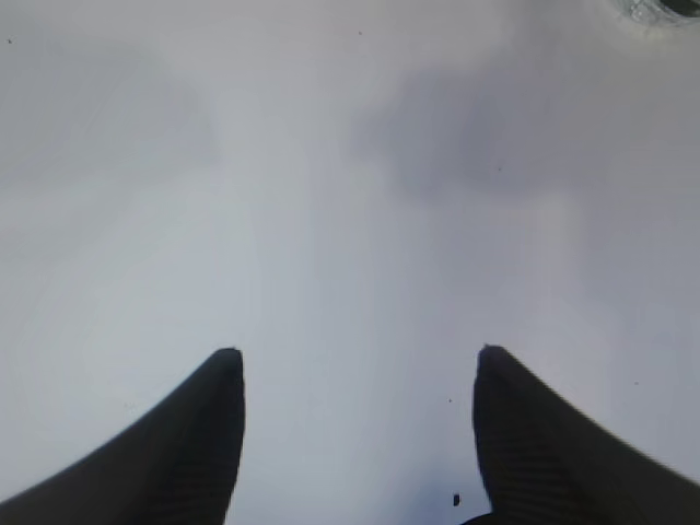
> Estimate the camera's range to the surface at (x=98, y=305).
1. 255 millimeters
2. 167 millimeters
1
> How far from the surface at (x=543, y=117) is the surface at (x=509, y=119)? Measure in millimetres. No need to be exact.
17 millimeters
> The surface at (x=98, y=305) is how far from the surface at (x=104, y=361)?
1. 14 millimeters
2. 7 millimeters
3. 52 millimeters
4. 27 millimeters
4
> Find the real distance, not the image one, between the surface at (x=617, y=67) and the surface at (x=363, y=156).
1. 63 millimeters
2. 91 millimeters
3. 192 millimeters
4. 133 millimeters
4
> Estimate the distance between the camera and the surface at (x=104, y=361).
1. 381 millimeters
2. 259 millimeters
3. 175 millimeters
2
